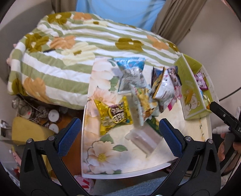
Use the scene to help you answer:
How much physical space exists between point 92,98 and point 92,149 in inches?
5.68

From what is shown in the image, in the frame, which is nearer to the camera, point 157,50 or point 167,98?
point 167,98

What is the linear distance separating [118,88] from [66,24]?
3.061 feet

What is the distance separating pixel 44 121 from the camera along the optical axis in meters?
0.695

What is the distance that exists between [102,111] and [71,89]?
14.35 inches

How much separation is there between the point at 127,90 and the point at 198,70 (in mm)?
515

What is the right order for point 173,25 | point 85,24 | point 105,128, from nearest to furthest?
1. point 105,128
2. point 85,24
3. point 173,25

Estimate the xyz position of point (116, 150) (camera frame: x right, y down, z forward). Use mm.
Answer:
(-12, 157, 215)

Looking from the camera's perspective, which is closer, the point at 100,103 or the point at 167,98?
the point at 100,103

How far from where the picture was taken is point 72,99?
1.557 ft

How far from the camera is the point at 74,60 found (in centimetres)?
53.9

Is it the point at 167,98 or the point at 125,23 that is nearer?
the point at 167,98

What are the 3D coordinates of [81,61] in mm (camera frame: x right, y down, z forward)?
(-252, -204, 547)

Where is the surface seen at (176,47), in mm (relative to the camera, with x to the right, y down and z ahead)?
(834, -674, 1060)

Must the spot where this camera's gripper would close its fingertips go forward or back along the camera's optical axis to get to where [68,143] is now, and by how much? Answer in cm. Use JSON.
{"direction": "back", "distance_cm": 5.9}

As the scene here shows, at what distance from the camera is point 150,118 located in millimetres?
269

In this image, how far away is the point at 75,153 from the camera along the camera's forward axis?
0.675 m

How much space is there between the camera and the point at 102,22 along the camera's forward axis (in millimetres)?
771

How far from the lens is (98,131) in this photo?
0.231 metres

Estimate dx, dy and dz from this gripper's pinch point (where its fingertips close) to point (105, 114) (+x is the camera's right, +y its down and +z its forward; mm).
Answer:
(-33, 13, 69)

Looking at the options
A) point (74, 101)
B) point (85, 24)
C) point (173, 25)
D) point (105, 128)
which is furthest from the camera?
point (173, 25)

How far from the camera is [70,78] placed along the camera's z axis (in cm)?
48.4

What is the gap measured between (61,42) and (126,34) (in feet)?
1.994

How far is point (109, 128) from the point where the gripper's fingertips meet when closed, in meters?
0.086

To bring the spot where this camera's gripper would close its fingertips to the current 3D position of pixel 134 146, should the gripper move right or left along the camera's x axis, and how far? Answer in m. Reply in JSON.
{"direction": "right", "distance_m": 0.039}

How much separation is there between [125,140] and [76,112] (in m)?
0.773

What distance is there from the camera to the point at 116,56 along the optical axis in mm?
626
